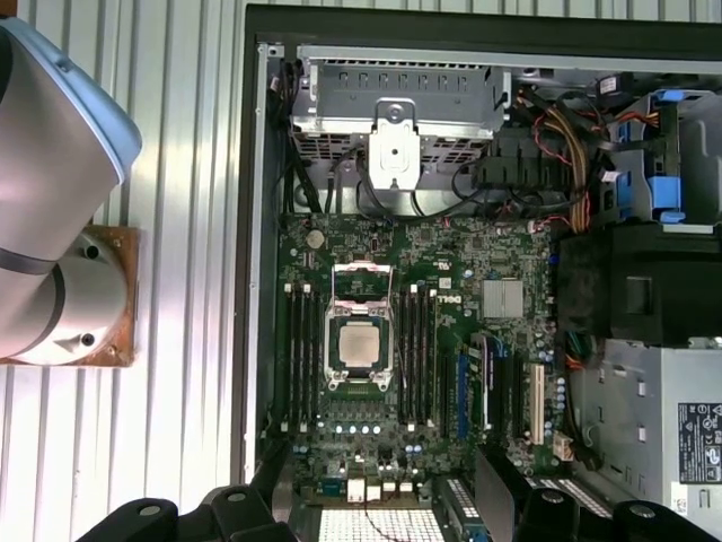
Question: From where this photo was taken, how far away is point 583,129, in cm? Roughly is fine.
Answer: It's roughly 38 cm from the lens.

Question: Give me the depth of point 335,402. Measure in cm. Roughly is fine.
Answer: Approximately 49 cm.

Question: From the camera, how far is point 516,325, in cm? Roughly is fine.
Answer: Approximately 50 cm.

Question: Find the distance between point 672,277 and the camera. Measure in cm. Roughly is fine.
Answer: Its depth is about 36 cm.

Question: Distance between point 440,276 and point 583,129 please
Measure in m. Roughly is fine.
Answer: Straight line: 0.20 m.

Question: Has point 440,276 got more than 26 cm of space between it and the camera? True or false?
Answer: true

